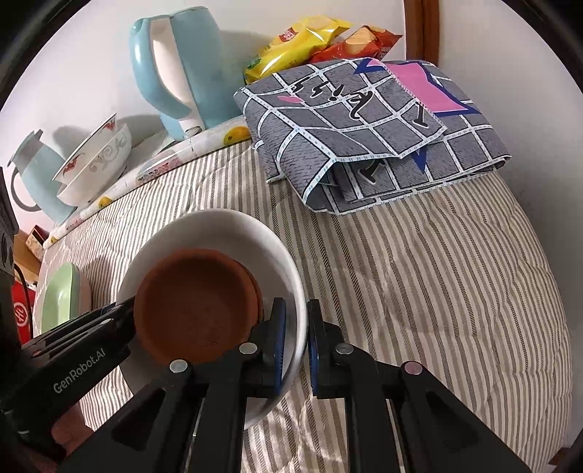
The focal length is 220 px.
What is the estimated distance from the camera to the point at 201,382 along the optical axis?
0.209 ft

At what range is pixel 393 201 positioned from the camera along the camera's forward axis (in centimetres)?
17.6

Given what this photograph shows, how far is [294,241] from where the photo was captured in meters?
0.174

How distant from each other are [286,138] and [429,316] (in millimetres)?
161

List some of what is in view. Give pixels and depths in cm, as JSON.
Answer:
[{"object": "brown-and-white striped quilted bedcover", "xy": [418, 276], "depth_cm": 14.4}, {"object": "grey grid-patterned folded cloth", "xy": [364, 134], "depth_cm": 17.1}, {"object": "brown dish", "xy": [196, 305], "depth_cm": 12.4}]

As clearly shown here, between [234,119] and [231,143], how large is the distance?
1.30 inches

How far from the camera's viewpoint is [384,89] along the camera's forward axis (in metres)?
0.177

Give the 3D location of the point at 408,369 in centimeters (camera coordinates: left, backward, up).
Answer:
(-4.0, -6.4, -4.3)

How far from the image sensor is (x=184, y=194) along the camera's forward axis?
0.753 feet

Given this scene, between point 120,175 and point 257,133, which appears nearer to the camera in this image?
point 257,133

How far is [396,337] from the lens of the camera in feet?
0.420

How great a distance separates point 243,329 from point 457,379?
5.70 inches

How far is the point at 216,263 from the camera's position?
125 mm

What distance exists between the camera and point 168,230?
0.410 feet

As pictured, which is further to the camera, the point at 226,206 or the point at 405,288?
the point at 226,206

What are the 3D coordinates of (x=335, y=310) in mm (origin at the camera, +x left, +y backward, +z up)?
(-26, -145, -42)

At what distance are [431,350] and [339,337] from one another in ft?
0.281

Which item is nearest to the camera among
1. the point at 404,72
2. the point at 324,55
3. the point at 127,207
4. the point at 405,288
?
the point at 405,288
